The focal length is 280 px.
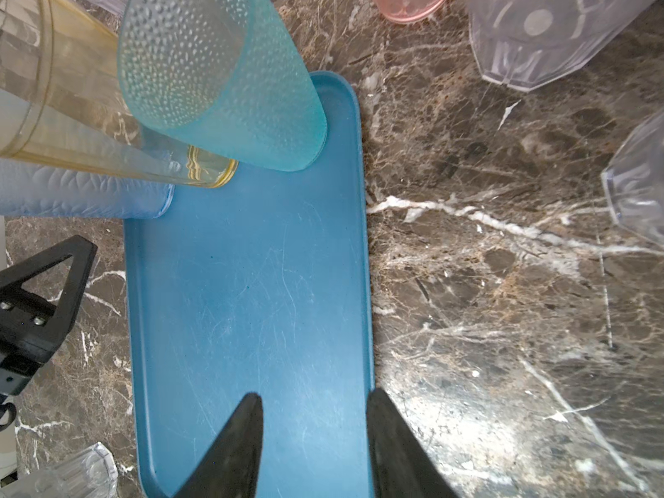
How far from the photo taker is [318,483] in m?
0.227

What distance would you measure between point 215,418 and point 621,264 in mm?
323

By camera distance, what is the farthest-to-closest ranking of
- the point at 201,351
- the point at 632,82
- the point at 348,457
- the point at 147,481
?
the point at 147,481
the point at 201,351
the point at 348,457
the point at 632,82

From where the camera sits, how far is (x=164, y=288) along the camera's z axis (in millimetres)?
284

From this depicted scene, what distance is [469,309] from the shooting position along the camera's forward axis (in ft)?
0.617

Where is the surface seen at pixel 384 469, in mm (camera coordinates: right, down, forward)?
(14, 54, 75)

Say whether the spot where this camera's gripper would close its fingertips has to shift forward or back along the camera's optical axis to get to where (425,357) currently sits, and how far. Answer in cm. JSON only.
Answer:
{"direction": "forward", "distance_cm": 10.4}

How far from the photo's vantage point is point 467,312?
18.8 cm

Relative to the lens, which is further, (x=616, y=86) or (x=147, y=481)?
(x=147, y=481)

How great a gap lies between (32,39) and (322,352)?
0.232 metres

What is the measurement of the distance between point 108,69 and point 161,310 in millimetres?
220

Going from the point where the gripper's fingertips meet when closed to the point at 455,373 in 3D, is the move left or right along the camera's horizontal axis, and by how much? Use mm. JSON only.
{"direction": "right", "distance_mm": 89}

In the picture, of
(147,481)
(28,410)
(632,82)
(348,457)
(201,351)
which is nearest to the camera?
(632,82)

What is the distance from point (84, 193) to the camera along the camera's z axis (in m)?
0.209

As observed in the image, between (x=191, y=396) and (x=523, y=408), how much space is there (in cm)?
28.0

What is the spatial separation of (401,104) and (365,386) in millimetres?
192

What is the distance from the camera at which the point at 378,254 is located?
8.18 inches

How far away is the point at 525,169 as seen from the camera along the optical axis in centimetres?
17.5

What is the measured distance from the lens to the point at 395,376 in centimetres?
20.7

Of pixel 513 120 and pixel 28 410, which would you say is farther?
pixel 28 410

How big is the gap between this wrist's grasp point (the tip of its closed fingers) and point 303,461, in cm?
17.9

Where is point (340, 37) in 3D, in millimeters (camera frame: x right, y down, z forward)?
(6, -151, 212)

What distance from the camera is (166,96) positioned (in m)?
0.124

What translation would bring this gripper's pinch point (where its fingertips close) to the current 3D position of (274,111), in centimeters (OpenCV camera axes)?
(-2.3, -11.6, 4.6)

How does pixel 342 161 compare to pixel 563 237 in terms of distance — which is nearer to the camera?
pixel 563 237

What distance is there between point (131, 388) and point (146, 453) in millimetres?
69

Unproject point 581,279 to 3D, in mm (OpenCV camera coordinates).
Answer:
(141, 16, 167)
